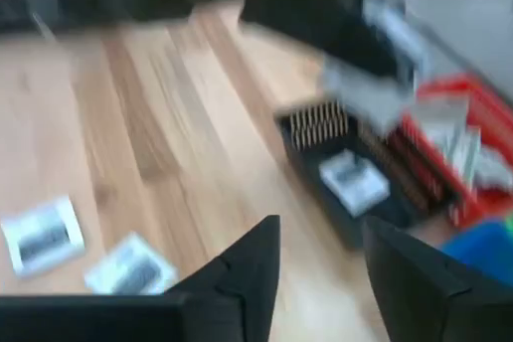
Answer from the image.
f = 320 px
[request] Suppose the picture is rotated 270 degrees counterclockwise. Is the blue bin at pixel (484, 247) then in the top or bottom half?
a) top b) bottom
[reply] b) bottom
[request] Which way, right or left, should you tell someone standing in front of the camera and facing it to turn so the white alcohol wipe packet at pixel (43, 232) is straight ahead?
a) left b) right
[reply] b) right
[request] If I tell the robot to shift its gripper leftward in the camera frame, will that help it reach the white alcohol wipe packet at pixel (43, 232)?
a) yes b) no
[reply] a) yes
